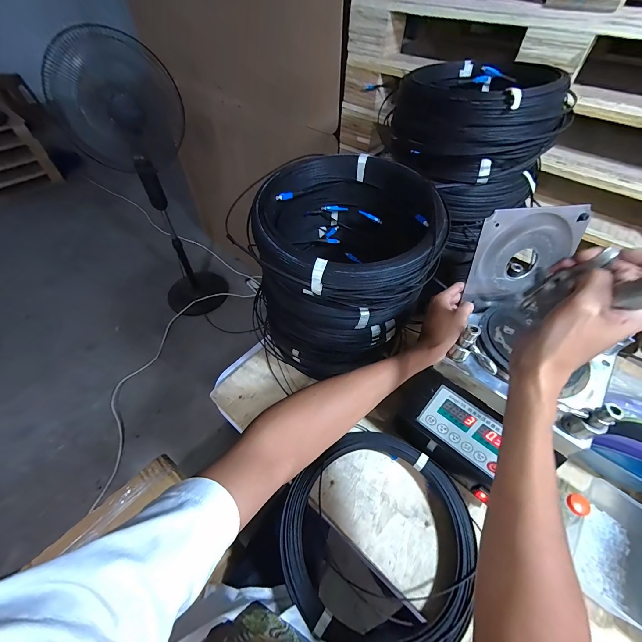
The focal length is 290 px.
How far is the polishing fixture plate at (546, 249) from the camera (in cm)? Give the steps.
Opposite edges: (468, 301), (588, 205)
Physical span ≈ 24.8 cm
Span in pixels = √((588 - 468)² + (301 - 205)²) = 154 px
Depth = focal length × physical span / span in pixels = 290 × 24.8 / 154 = 46.7 cm
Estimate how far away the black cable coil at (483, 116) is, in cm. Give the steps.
Opposite edges: (393, 100), (572, 114)
Physical span ≈ 35.7 cm
Span in pixels = √((572 - 393)² + (114 - 100)²) = 180 px
Depth = focal length × physical span / span in pixels = 290 × 35.7 / 180 = 57.5 cm
